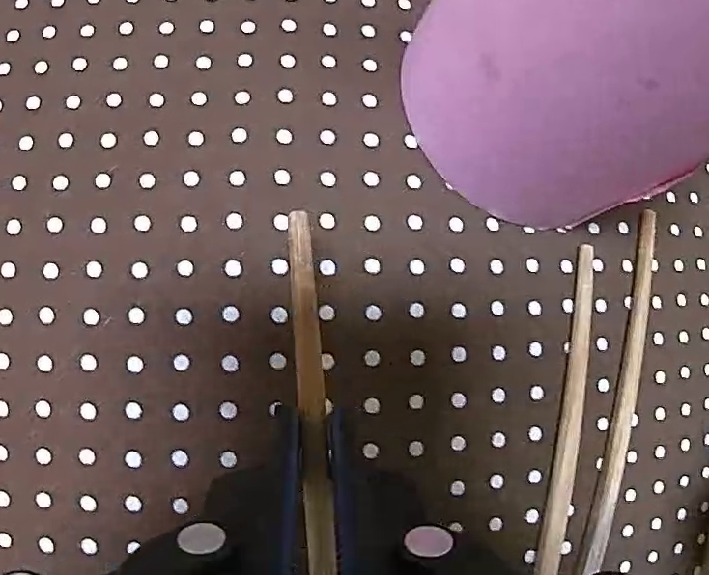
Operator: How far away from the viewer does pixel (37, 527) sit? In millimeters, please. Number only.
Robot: 118
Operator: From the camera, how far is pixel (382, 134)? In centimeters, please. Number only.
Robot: 15.3
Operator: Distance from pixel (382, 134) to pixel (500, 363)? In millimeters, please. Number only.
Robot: 67
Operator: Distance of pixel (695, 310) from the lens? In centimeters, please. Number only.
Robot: 16.7
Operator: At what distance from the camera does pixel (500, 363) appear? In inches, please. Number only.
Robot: 5.9
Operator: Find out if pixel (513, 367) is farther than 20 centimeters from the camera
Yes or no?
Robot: No
